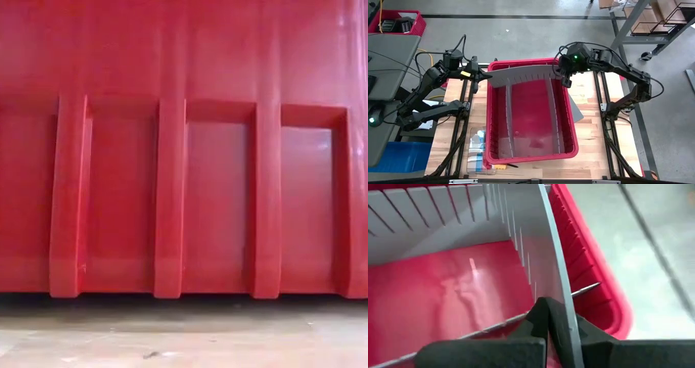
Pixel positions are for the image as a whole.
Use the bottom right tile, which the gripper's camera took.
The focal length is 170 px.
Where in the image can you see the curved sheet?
[554,261]

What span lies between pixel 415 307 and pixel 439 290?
0.06m

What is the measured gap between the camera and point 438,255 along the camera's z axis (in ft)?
1.27

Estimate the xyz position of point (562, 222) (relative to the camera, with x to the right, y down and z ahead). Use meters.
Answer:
(0.050, -0.098, 0.304)

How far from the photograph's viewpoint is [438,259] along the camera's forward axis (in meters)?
0.39

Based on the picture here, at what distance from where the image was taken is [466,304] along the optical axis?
14.44 inches

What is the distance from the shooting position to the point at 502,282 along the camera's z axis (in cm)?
39.4

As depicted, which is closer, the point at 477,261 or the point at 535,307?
the point at 535,307

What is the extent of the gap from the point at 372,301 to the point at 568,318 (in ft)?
1.45

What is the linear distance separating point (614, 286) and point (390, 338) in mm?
421

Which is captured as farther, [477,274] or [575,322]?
[477,274]

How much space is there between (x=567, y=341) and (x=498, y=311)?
32.5cm

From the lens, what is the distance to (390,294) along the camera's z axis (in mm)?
347

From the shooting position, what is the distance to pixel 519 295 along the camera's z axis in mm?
391

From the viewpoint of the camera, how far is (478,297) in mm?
375

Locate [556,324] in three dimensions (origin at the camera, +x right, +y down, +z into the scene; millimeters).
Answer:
(11, 24, 83)

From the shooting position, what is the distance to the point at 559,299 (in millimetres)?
73

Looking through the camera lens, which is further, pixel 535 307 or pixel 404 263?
pixel 404 263
